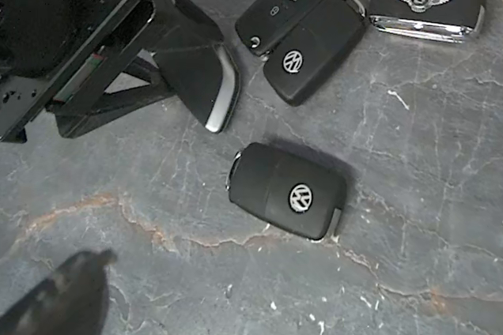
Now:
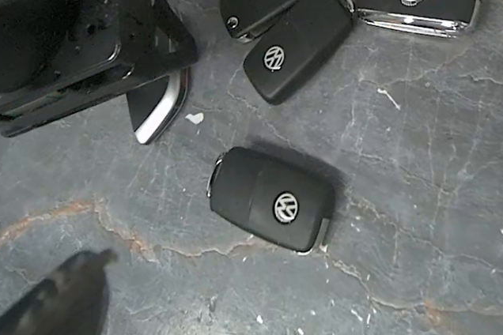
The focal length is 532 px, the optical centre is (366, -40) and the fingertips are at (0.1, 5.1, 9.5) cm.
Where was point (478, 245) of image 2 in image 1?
[481, 235]
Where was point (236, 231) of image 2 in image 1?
[253, 222]
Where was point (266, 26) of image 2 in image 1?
[285, 32]
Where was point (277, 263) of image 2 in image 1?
[290, 252]
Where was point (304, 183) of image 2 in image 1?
[318, 176]
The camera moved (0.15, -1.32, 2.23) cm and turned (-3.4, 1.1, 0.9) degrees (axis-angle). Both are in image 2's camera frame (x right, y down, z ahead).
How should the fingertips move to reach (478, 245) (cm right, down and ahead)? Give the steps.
Same point in image 1: (481, 235)
Lens distortion: small
Without the rotation = (481, 235) rotated by (3.4, -1.1, -0.9) degrees = (471, 193)
Disparity in y = 193 − 245 = -52 px
Pixels from centre = 193 − (-40) = 233 px
Depth = (focal length × move down − pixels from centre × move ahead) ÷ disparity = (532 × (-1.32) − 233 × 2.23) ÷ (-52) = (-702.24 − 519.59) ÷ (-52) = -1221.83 ÷ (-52) = 23.5 cm
Right of the camera ≈ 5.0 cm
Down from the camera ≈ 11.8 cm
From the fingertips = (right, down, depth) − fingertips = (5.0, 11.8, 23.5) − (0.1, 5.1, 9.5) = (4.9, 6.7, 14.0) cm
Is that point where the fingertips would close? no
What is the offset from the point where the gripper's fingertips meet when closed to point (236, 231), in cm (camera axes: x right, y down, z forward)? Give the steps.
Same point in image 1: (253, 222)
Lens distortion: small
Without the rotation = (253, 222) rotated by (3.4, -1.1, -0.9) degrees = (249, 187)
Disparity in y = 187 − 231 = -44 px
Pixels from centre = 187 − (-40) = 227 px
Depth = (focal length × move down − pixels from centre × move ahead) ÷ disparity = (532 × (-1.32) − 227 × 2.23) ÷ (-44) = (-702.24 − 506.21) ÷ (-44) = -1208.45 ÷ (-44) = 27.5 cm
Right of the camera ≈ -6.7 cm
Down from the camera ≈ 13.1 cm
From the fingertips = (right, down, depth) − fingertips = (-6.7, 13.1, 27.5) − (0.1, 5.1, 9.5) = (-6.8, 8.0, 18.0) cm
Is that point where the fingertips would close? no
